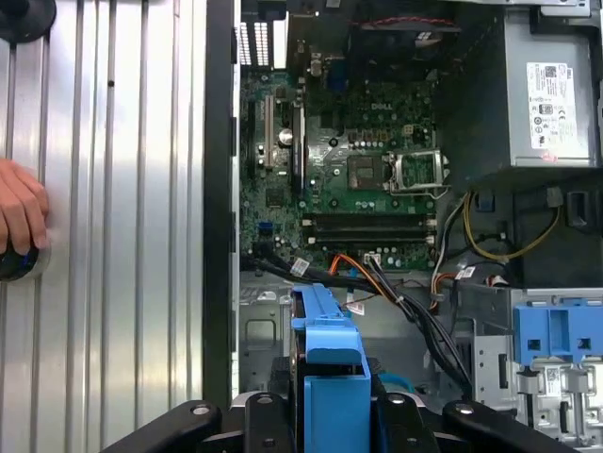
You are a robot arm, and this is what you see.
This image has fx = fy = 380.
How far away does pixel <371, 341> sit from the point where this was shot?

Approximately 18.2 inches

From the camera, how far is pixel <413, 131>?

Approximately 17.9 inches

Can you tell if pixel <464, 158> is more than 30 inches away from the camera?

No

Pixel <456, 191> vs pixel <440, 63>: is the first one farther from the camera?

Yes

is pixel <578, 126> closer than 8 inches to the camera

No

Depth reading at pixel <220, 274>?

Approximately 11.2 inches

